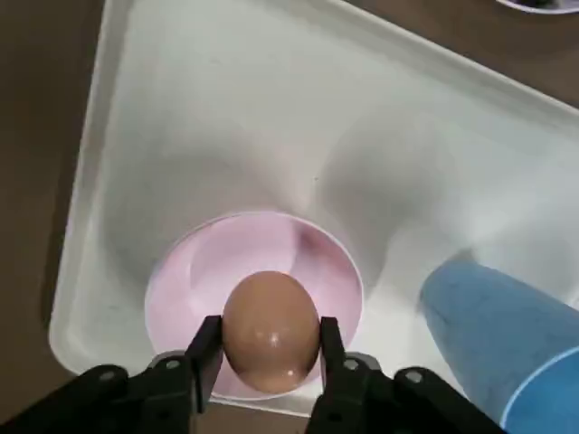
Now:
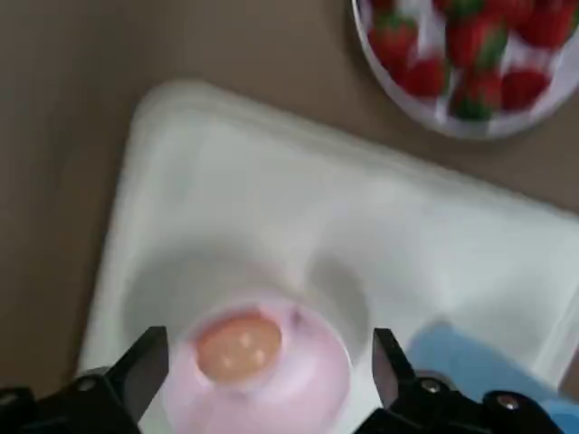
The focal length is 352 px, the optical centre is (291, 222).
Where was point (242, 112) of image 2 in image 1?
[256, 20]
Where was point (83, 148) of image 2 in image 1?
[72, 57]
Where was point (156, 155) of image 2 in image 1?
[157, 68]
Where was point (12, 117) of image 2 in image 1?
out of view
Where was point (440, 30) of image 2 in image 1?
out of view
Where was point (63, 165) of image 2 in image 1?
[50, 77]
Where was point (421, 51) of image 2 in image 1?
out of view
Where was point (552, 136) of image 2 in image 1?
out of view
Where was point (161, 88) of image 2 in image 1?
out of view
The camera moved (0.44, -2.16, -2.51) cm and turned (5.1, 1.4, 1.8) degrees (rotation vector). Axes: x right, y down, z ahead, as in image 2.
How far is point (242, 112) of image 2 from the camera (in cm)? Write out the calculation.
In image 1: (256, 20)
Lens distortion: small
Without the rotation = (256, 20) rotated by (-5.1, -1.4, -1.8) degrees = (243, 60)
Disparity in y = 60 − 112 = -52 px
Pixels from centre = 60 − 222 = -162 px
Depth = (focal length × move down − pixels from centre × move ahead) / disparity = (352 × (-2.16) − (-162) × (-2.51)) / (-52) = (-760.32 − 406.62) / (-52) = -1166.94 / (-52) = 22.4 cm
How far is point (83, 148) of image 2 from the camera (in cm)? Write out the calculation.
In image 1: (72, 57)
Lens distortion: small
Without the rotation = (72, 57) rotated by (-5.1, -1.4, -1.8) degrees = (64, 98)
Disparity in y = 98 − 148 = -50 px
Pixels from centre = 98 − 222 = -124 px
Depth = (focal length × move down − pixels from centre × move ahead) / disparity = (352 × (-2.16) − (-124) × (-2.51)) / (-50) = (-760.32 − 311.24) / (-50) = -1071.56 / (-50) = 21.4 cm
